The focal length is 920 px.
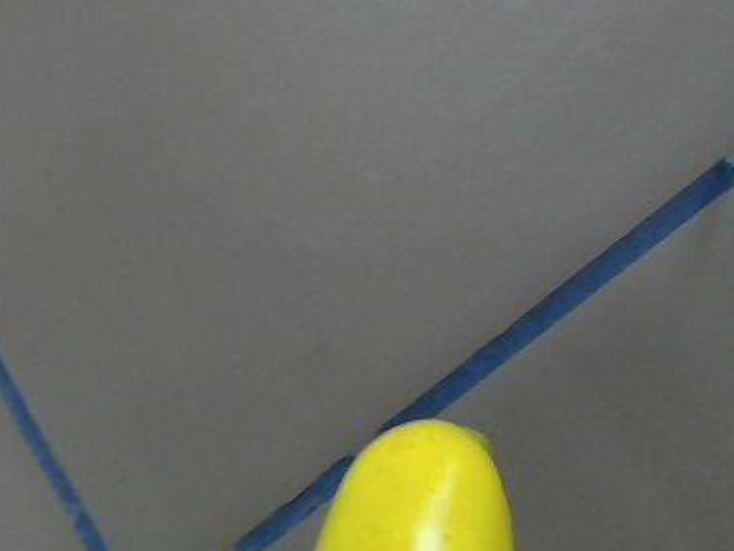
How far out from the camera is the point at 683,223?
346mm

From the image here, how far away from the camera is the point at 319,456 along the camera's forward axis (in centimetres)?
38.0

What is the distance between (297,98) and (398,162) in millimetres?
58

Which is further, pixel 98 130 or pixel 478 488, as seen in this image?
pixel 98 130

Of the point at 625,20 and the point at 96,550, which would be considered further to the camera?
the point at 96,550

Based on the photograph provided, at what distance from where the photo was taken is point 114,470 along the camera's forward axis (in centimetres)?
41.1

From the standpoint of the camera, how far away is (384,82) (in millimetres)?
394

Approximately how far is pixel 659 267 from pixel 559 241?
0.122ft

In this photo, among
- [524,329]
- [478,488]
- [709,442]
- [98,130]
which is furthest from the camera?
[98,130]

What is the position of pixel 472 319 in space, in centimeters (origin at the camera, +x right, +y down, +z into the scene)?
(4.1, 1.7, 36.7)

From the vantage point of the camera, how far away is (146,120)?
0.43 m

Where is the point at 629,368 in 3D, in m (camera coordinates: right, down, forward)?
(0.096, 0.034, 0.345)

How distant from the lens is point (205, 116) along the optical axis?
0.42m

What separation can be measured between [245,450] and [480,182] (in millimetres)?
150

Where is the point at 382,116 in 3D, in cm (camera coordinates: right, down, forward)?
(0.7, -6.8, 39.2)

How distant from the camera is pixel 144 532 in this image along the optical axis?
401 millimetres

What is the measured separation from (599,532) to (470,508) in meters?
0.20

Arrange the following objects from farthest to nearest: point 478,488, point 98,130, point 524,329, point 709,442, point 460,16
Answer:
point 98,130 > point 460,16 > point 524,329 > point 709,442 > point 478,488

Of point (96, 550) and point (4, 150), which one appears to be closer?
point (96, 550)

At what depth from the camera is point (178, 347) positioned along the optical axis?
40.9 cm

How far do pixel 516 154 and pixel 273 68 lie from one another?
0.12 meters

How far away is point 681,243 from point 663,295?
0.066ft

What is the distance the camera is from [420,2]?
1.291ft
